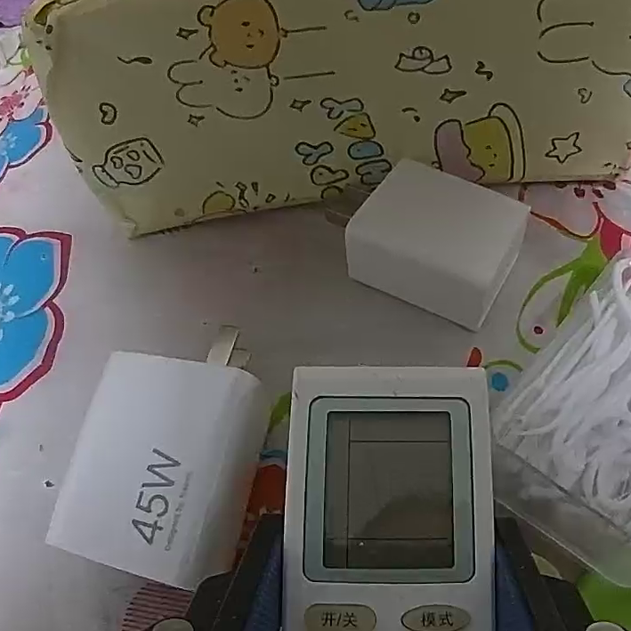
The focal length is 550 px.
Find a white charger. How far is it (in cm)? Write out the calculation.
Pixel: (438, 240)
Opposite edges: (359, 207), (509, 271)
Apparent size = √((509 − 359)² + (271 − 207)²) = 163 px
True size ≈ 4.8 cm
Depth = focal length × true size ÷ apparent size = 550 × 4.8 ÷ 163 = 16.2 cm
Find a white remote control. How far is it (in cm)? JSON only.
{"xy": [388, 534], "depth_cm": 10.6}
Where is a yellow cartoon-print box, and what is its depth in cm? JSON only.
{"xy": [254, 40], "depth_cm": 11.8}
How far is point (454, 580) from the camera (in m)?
0.102
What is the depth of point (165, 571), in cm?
11.1
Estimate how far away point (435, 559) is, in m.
0.104
